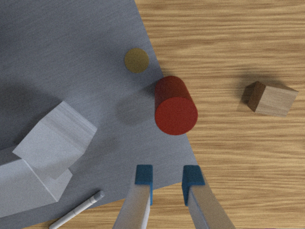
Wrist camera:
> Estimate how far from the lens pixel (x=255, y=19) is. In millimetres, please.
172 millimetres
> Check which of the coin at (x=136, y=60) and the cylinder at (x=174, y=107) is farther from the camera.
The coin
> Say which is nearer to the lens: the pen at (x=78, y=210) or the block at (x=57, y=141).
The block
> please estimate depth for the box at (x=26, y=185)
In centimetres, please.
20 centimetres
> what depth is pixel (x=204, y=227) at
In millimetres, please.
84 millimetres
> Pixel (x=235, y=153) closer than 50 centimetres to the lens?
Yes
